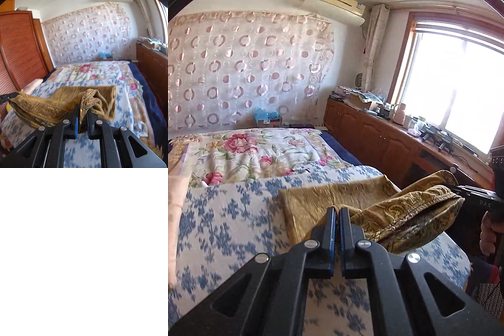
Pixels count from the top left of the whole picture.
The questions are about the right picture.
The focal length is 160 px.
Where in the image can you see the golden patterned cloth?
(403, 217)

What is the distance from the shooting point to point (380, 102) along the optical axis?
1.749 meters

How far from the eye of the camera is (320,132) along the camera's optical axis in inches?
59.56

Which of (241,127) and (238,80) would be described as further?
(241,127)

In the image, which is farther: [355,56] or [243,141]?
[355,56]

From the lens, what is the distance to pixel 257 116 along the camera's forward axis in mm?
1651

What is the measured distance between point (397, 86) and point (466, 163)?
1.224 m

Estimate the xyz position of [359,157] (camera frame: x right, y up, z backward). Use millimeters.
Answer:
(273, 124, -1822)

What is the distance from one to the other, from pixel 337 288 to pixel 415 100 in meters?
1.995

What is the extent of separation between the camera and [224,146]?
2.921 feet

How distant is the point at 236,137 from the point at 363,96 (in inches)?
53.53

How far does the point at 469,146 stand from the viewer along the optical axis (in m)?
1.179

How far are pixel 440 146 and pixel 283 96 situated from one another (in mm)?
1833

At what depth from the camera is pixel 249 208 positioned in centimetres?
27.6

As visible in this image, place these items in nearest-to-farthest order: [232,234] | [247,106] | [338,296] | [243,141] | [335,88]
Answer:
[338,296], [232,234], [243,141], [247,106], [335,88]

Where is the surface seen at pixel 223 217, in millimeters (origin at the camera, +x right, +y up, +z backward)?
(-215, -92, -237)

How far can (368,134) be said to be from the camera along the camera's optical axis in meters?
1.663

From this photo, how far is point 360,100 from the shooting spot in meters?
1.679

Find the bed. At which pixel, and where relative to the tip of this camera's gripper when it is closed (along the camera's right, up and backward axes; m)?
[241, 207], offset (-0.192, -0.040, -0.142)
